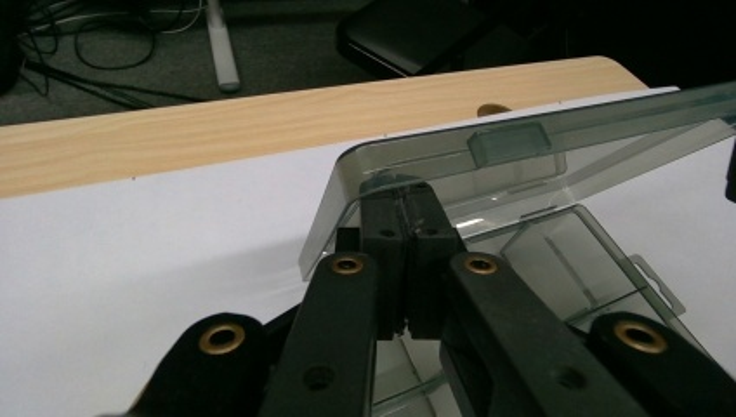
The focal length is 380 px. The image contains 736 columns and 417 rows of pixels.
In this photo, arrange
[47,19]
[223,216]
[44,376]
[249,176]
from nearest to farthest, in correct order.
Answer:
1. [44,376]
2. [223,216]
3. [249,176]
4. [47,19]

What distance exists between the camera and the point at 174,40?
1389 millimetres

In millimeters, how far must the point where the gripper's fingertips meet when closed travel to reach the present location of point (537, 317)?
57

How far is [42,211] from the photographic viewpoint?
244 mm

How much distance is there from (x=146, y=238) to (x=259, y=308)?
3.53 inches

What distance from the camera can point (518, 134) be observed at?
9.7cm

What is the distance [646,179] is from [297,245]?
32.6 cm

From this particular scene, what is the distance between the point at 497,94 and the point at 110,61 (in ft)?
4.517

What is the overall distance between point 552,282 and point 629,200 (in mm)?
145

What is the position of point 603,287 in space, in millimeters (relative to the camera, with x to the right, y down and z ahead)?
(152, 51, 242)

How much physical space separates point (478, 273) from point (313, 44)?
5.284ft

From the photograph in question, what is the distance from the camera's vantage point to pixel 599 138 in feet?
0.359

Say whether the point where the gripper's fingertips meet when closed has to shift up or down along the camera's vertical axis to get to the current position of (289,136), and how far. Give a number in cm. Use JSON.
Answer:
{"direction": "up", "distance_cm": 6.8}

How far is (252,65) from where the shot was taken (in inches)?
54.43

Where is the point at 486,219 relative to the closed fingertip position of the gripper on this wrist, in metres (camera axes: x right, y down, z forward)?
(0.064, 0.005, 0.121)

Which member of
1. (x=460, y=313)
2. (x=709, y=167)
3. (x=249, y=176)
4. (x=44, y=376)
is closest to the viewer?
(x=460, y=313)

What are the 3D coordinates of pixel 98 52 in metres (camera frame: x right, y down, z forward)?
(-0.927, -0.535, 1.284)

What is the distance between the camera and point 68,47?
1.276m

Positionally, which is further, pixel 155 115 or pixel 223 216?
pixel 155 115

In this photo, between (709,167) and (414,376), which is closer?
(414,376)

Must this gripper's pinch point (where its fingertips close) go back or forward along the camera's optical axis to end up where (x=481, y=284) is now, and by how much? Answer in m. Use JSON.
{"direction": "back", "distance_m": 0.045}

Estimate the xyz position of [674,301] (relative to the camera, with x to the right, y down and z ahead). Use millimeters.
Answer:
(189, 57, 230)

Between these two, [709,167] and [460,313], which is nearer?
[460,313]

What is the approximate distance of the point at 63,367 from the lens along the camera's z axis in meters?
0.195

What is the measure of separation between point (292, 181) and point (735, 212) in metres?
0.396

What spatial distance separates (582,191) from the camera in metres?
0.241

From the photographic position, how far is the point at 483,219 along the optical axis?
9.14 inches
